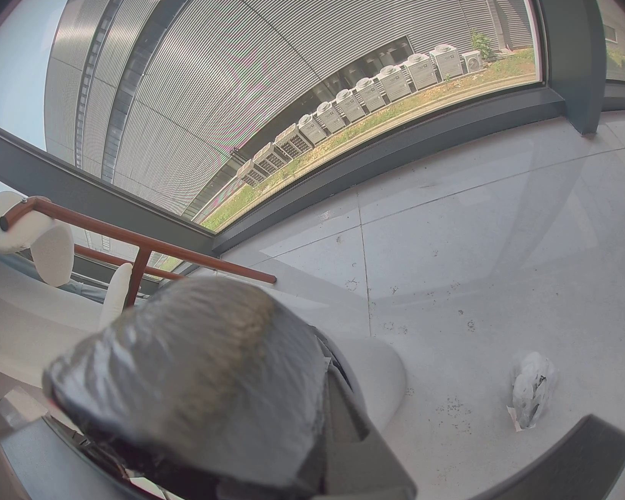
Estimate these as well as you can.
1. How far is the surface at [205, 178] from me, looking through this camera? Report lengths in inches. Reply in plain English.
From the viewpoint of this photo, the surface at [205, 178] is 25.1 inches away.
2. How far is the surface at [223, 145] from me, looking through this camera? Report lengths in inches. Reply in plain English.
From the viewpoint of this photo, the surface at [223, 145] is 20.7 inches away.
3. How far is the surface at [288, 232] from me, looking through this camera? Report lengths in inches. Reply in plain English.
From the viewpoint of this photo, the surface at [288, 232] is 26.7 inches away.
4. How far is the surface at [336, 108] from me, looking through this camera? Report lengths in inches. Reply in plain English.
From the viewpoint of this photo, the surface at [336, 108] is 17.1 inches away.
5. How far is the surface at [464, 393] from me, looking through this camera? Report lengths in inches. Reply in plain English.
From the viewpoint of this photo, the surface at [464, 393] is 9.0 inches away.
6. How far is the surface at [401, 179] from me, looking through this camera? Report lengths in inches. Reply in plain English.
From the viewpoint of this photo, the surface at [401, 179] is 18.5 inches away.
